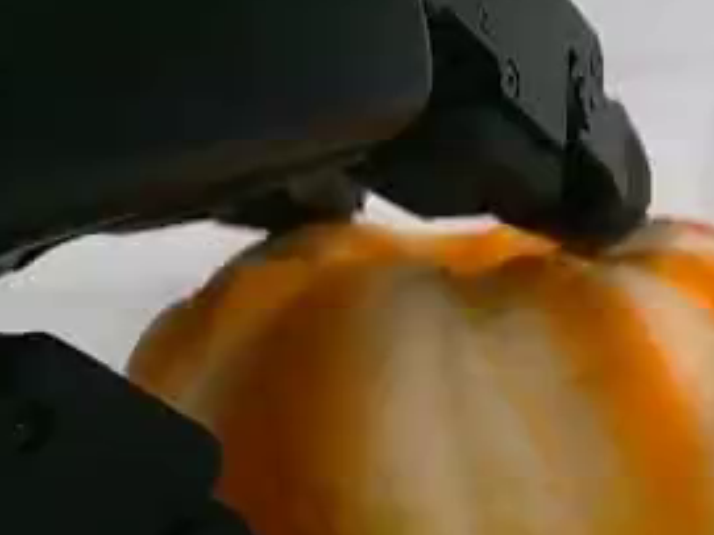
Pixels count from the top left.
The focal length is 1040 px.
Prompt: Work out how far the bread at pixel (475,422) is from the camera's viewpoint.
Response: The bread at pixel (475,422) sits about 13.3 centimeters away.

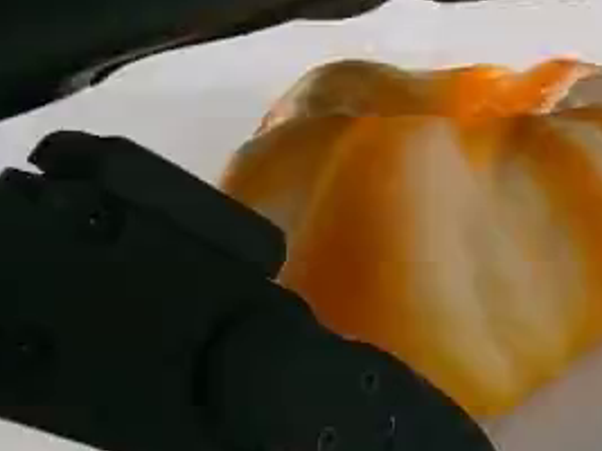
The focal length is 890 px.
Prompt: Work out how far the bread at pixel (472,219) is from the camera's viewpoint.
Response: The bread at pixel (472,219) sits about 15.4 centimeters away.

